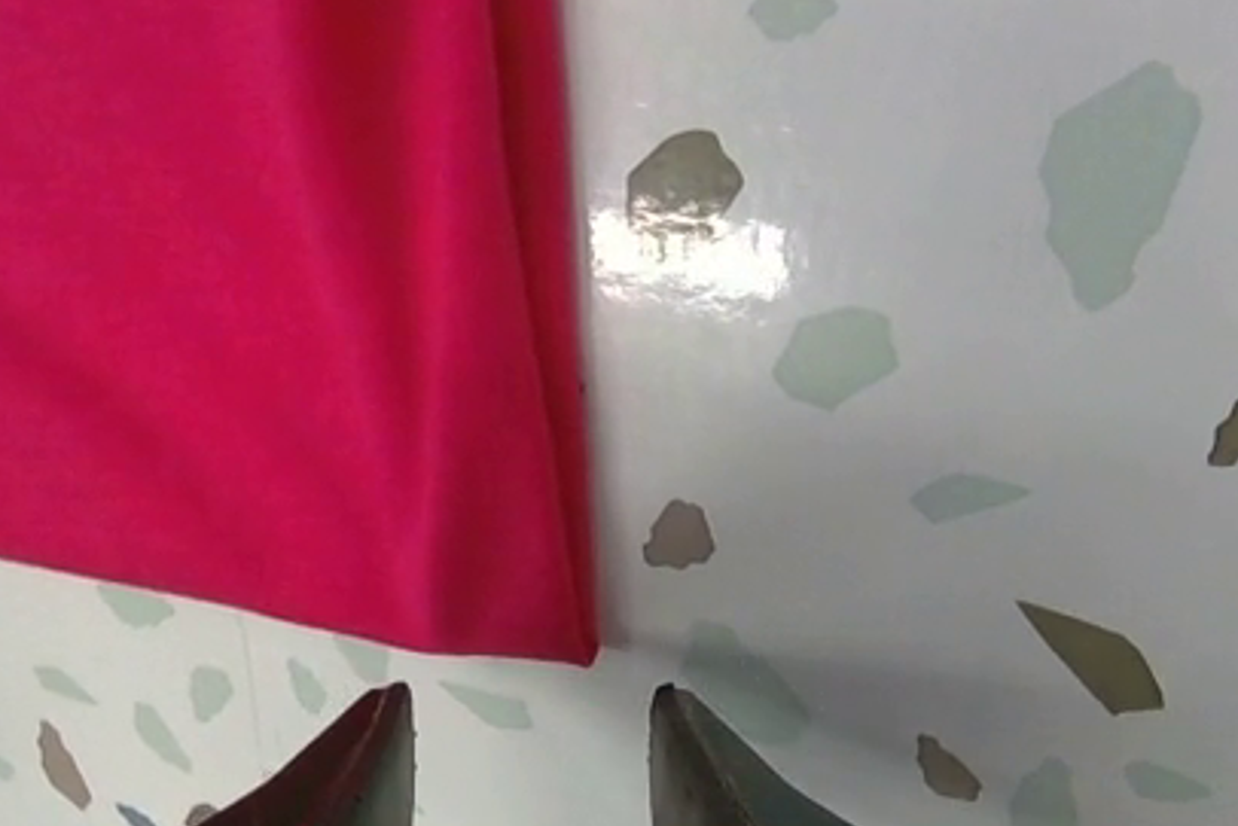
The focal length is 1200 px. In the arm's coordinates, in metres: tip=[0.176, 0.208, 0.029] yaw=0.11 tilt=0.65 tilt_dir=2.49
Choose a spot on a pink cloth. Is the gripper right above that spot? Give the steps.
Pink cloth: at (59, 196)
Where the gripper would land: (586, 661)
Error right in the image ≈ -0.076 m
Error up in the image ≈ 0.057 m
Image right, in the arm's axes = (cos(yaw), sin(yaw)) = (cos(0.11), sin(0.11)) = (0.994, 0.110)
Image up, in the arm's axes = (-sin(yaw), cos(yaw)) = (-0.110, 0.994)
Move = error right × image right + error up × image up = -0.076 × (0.994, 0.110) + 0.057 × (-0.110, 0.994) = (-0.082, 0.048) m
New position = tip + move = (0.176, 0.208) + (-0.082, 0.048) = (0.094, 0.256) m
Length of the move = √((-0.082)² + 0.048²) = 0.095 m
Lined up (within 0.02 m)? 0.095 ≥ 0.02, so no
